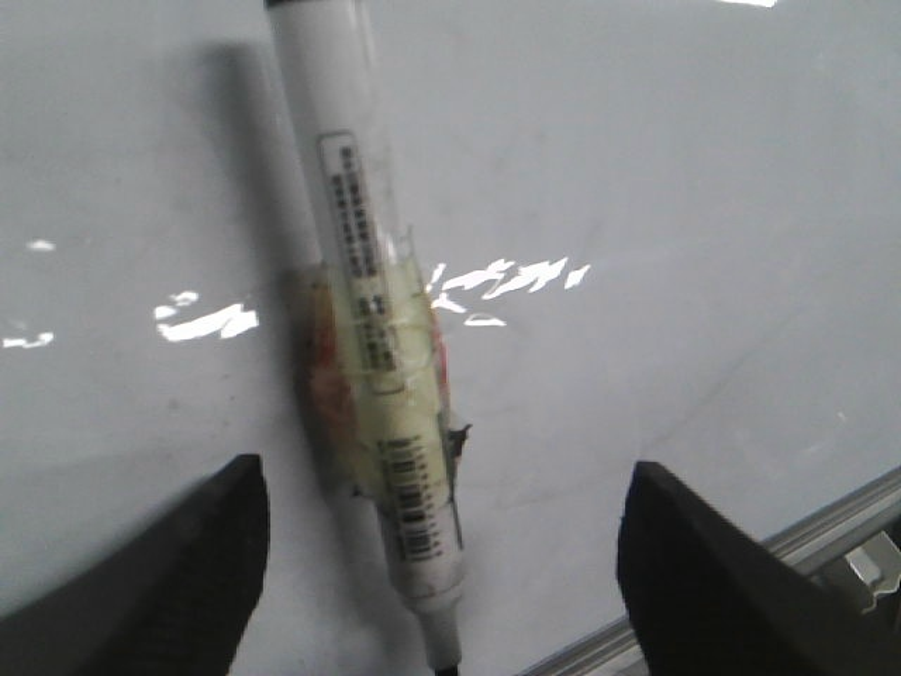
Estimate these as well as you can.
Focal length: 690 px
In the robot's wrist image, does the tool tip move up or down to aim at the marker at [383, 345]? up
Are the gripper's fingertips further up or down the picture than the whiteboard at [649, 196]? down
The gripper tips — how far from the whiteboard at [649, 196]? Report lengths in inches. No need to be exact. 4
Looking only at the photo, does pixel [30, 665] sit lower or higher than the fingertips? lower
